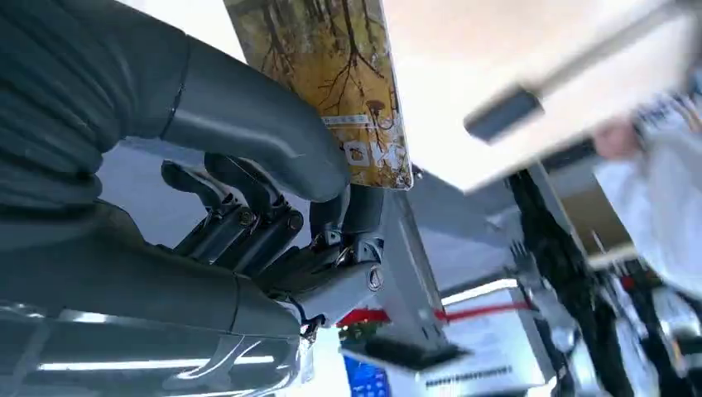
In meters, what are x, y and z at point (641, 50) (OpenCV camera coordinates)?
(0.292, -0.152, 0.356)

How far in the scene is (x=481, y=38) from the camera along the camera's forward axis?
29.1cm

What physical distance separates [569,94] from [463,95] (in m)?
0.140

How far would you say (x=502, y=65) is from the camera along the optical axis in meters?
0.327

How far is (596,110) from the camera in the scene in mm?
445

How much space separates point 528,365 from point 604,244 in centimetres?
497.7

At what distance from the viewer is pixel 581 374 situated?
1.508 meters

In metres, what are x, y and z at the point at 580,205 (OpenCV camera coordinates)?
(1.492, 0.027, 2.314)

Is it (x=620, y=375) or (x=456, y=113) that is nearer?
(x=456, y=113)

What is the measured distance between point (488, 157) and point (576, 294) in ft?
5.137

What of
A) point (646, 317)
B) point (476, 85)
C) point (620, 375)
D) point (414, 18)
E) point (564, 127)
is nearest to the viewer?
point (414, 18)

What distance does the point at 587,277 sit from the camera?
5.652 feet

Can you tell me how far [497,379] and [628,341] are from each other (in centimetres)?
552.7

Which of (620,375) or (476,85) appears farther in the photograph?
(620,375)

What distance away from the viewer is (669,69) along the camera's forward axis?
0.398 m

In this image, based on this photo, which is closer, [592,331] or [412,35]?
[412,35]

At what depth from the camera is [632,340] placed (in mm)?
1596

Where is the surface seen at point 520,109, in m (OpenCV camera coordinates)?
(0.177, -0.096, 0.374)

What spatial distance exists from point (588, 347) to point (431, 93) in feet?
5.531

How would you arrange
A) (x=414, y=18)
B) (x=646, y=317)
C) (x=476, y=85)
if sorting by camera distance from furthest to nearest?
(x=646, y=317) → (x=476, y=85) → (x=414, y=18)

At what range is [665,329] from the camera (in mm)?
3382

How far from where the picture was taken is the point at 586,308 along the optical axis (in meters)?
1.669

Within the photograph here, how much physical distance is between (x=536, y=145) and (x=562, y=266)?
1559 millimetres
